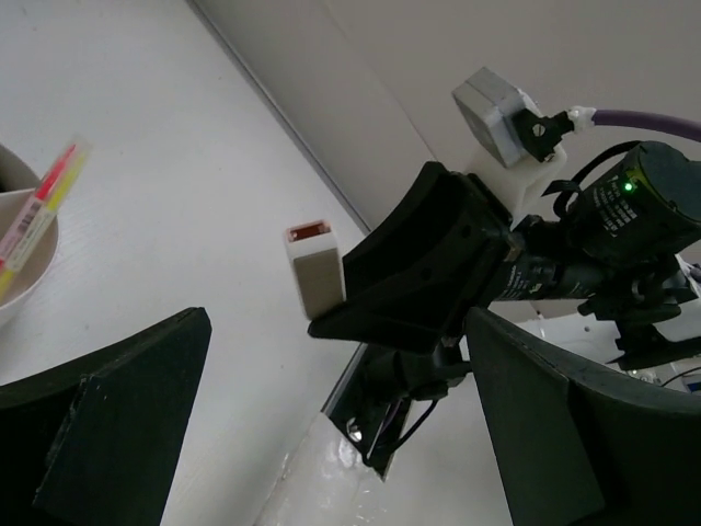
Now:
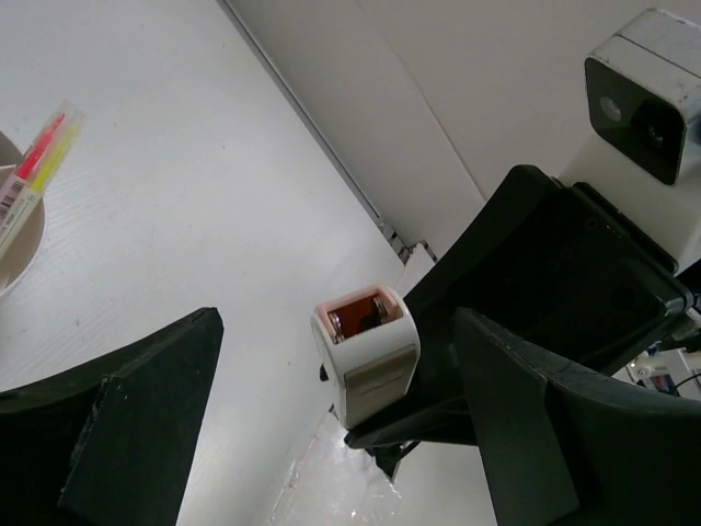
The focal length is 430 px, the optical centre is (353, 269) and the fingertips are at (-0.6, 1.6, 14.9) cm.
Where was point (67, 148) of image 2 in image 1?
[77, 173]
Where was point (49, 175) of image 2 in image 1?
[63, 196]
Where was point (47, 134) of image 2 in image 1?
[61, 161]
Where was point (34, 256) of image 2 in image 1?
[48, 267]
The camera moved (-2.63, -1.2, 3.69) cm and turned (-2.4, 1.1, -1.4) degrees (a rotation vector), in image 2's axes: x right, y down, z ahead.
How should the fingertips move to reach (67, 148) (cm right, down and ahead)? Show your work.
In image 1: (77, 173)
Lens distortion: small
Corrected for the turn = (77, 173) rotated by (2.4, -1.1, 1.4) degrees = (65, 146)
Disparity in x = 65 - 67 = -2 px, too small to triangulate
Depth ~ 25.5 cm
Right of the camera ~ -17.2 cm
Down from the camera ~ -7.3 cm
From the fingertips = (right, down, depth) - fingertips = (-17.2, -7.3, 25.5) - (-0.6, 1.6, 14.9) = (-16.6, -8.9, 10.6) cm
Would the fingertips close on that exact spot? no
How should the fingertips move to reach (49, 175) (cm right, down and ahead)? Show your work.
In image 1: (63, 196)
Lens distortion: small
Corrected for the turn = (63, 196) rotated by (2.4, -1.1, 1.4) degrees = (50, 169)
Disparity in y = 169 - 175 = -6 px, too small to triangulate
Depth ~ 25.3 cm
Right of the camera ~ -18.1 cm
Down from the camera ~ -5.6 cm
From the fingertips = (right, down, depth) - fingertips = (-18.1, -5.6, 25.3) - (-0.6, 1.6, 14.9) = (-17.5, -7.2, 10.4) cm
Would the fingertips close on that exact spot? no
